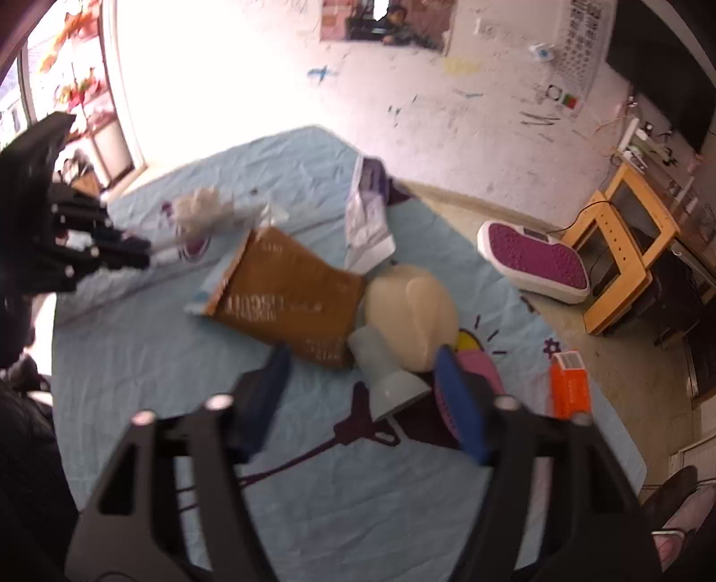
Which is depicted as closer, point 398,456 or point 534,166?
point 398,456

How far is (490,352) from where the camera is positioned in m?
0.17

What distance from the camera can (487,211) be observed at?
56.53 inches

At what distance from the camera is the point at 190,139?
136.7 cm

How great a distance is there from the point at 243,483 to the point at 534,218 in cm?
174.8

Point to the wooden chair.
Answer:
(622, 250)

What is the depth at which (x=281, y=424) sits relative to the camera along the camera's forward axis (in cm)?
13.2

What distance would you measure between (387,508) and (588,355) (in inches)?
54.69

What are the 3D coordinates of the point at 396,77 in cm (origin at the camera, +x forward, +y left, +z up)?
(100.4, -15.3, 94.6)

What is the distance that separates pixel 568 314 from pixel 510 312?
1295 millimetres

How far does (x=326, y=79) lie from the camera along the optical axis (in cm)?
106.3

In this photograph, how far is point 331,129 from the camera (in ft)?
4.21

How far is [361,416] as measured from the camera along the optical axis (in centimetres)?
13.9

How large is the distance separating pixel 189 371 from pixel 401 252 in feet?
0.57

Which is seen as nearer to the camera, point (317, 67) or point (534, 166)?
point (317, 67)

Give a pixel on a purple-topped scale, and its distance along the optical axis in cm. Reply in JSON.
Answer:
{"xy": [534, 262], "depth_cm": 111.1}

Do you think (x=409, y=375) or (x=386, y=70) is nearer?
(x=409, y=375)

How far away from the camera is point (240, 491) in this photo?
0.143 feet

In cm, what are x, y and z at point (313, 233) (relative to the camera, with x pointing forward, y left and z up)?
(21.8, 4.0, 4.0)
